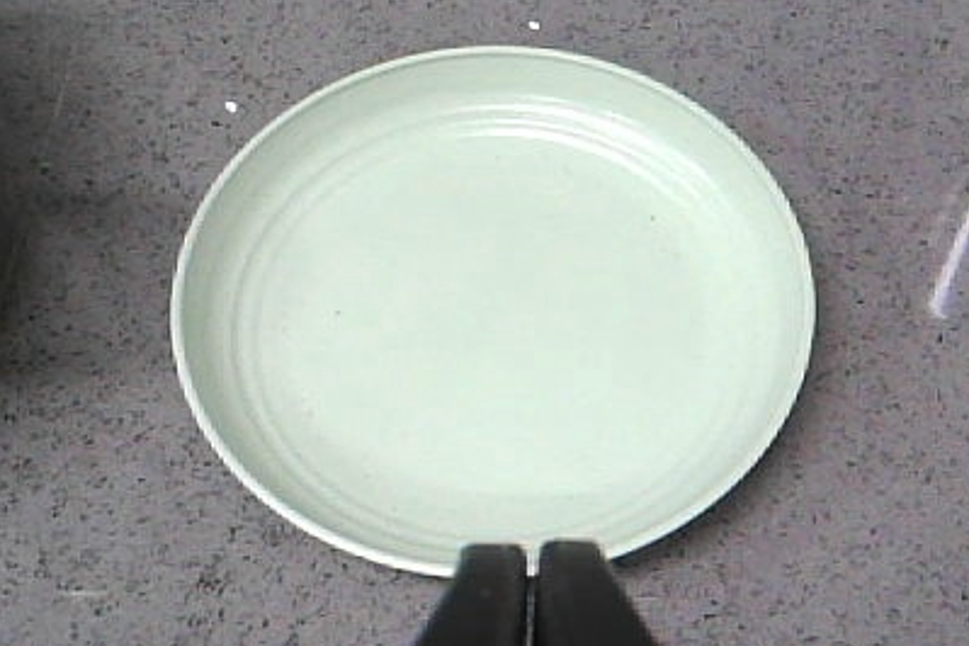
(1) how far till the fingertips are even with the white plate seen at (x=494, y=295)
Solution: Roughly 26.7 cm
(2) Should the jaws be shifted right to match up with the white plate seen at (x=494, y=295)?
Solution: Nope
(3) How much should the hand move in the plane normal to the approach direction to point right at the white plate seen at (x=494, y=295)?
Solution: Left by 1.1 cm, down by 5.8 cm
